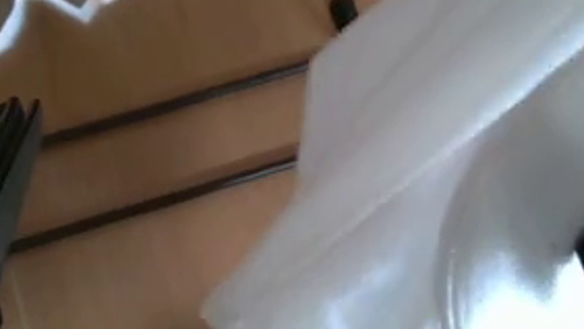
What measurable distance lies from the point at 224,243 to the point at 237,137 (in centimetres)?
18.7

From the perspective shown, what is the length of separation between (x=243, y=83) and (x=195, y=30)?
141 millimetres

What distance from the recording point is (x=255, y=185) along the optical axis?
1170mm

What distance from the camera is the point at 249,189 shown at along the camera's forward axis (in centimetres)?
116.8

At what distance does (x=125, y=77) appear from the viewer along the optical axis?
1196 mm

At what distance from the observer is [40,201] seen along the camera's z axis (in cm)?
112.1

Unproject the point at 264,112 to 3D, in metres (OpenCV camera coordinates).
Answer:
(-0.053, -0.093, 1.203)

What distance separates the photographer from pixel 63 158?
1.144m

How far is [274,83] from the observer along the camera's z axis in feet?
3.998

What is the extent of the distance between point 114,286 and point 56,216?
0.512ft

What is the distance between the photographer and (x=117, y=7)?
4.030ft

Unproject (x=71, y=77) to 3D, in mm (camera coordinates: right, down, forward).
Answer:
(-400, -158, 1185)

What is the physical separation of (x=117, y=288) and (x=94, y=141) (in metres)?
0.258

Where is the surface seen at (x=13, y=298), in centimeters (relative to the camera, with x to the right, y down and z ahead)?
(-46.1, 22.2, 108.2)

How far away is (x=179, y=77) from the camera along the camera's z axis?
3.958 feet

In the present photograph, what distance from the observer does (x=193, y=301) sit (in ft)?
3.659
